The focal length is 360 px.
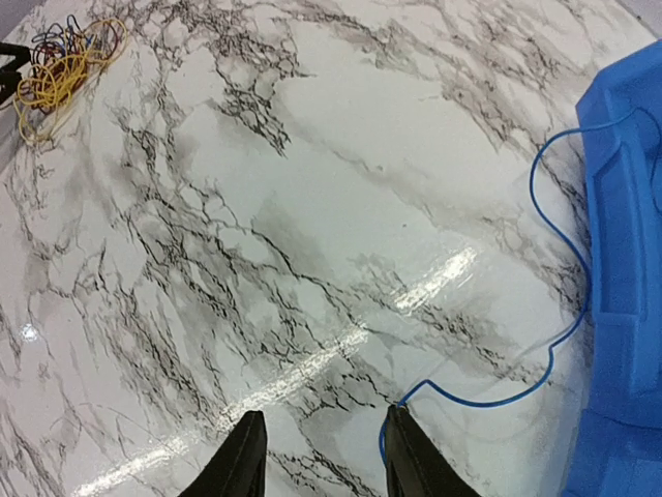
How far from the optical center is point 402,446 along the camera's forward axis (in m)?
0.079

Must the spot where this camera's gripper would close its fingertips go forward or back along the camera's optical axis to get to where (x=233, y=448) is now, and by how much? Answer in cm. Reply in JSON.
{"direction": "back", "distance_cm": 2.1}

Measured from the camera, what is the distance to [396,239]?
17.6 centimetres

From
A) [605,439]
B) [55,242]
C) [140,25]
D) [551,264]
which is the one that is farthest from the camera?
[140,25]

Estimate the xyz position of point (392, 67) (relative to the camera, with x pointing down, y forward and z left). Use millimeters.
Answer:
(-109, 198, -43)

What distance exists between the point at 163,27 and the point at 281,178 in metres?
0.197

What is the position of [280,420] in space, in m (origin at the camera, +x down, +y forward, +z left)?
(0.089, 0.166, 0.021)

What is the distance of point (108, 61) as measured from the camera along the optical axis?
253 mm

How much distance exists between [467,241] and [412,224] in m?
0.029

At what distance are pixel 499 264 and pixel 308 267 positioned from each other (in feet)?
0.317

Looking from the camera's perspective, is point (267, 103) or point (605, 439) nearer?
point (605, 439)

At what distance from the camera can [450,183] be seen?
0.581ft

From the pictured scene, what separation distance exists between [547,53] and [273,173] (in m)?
0.200

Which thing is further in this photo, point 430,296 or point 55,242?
point 55,242

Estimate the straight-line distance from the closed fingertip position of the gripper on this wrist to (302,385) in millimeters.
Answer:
78

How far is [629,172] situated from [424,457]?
136 millimetres

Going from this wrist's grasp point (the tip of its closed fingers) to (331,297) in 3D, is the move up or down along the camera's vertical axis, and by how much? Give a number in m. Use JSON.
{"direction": "up", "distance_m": 0.026}

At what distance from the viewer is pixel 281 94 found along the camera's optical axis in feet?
0.679

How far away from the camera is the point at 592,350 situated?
14.4cm

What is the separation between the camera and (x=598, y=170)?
129 mm

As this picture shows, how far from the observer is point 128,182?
0.214 metres

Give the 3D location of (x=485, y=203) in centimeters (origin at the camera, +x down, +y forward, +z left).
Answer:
(-2.2, 17.2, -8.5)

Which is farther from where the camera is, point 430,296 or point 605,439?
point 430,296

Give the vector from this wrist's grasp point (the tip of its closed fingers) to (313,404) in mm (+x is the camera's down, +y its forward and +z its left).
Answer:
(26, 72, 5)

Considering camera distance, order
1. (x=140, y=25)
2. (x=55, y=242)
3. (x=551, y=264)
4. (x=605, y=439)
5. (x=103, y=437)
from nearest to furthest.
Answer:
(x=605, y=439) < (x=551, y=264) < (x=103, y=437) < (x=55, y=242) < (x=140, y=25)

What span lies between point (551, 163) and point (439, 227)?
80 mm

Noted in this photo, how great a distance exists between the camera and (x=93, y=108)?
0.241m
